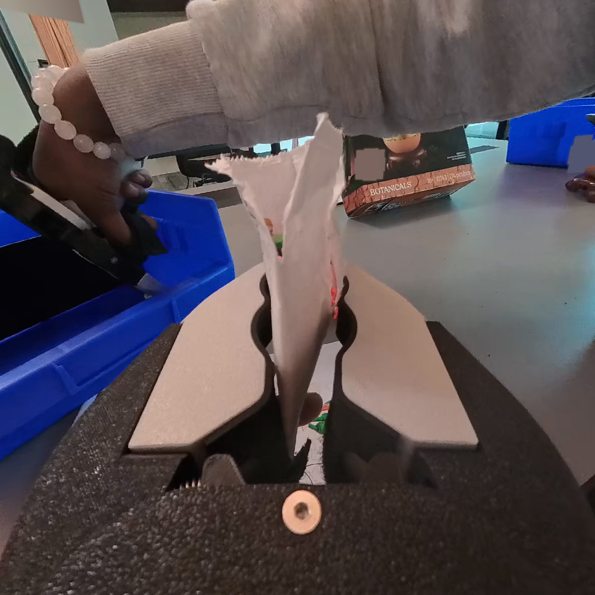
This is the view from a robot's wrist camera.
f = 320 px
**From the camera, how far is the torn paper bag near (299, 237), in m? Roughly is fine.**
That's 0.07 m.

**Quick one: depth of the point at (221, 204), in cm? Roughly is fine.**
The depth is 59 cm.

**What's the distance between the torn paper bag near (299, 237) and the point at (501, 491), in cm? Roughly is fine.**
roughly 6 cm

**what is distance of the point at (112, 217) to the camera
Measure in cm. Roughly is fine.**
Somewhere near 24 cm.

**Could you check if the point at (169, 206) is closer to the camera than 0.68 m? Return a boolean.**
true

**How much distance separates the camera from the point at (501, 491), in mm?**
Depth: 56 mm.

